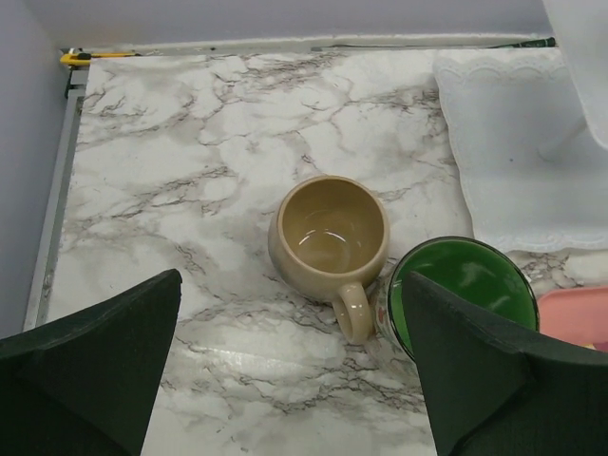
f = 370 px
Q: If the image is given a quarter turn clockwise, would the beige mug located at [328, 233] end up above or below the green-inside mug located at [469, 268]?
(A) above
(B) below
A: (A)
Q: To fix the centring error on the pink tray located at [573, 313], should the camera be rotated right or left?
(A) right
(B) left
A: (A)
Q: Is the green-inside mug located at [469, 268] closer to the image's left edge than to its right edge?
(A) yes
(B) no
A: (B)
